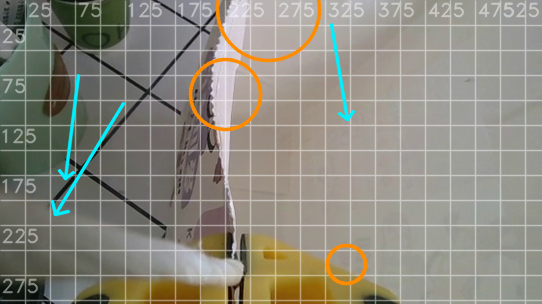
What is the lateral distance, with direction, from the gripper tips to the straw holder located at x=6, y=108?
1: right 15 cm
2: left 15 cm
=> 2
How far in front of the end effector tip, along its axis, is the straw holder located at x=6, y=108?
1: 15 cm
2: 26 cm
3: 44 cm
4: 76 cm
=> 1
